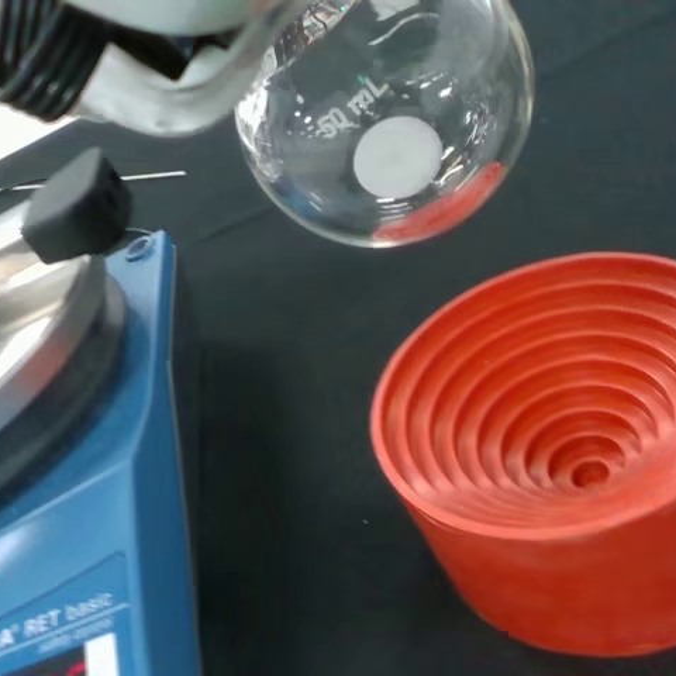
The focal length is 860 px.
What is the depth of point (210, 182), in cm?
53.9
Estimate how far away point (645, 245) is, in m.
0.31
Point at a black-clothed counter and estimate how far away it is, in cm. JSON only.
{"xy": [265, 423], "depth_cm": 33.8}
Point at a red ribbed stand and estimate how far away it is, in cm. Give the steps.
Position in the image: (555, 452)
Edge pixels: (529, 266), (529, 644)
Apparent size = 644 - 266 = 378 px
Real size ≈ 10.3 cm
Distance = focal length × real size / apparent size = 860 × 10.3 / 378 = 23.4 cm
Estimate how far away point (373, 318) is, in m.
0.35
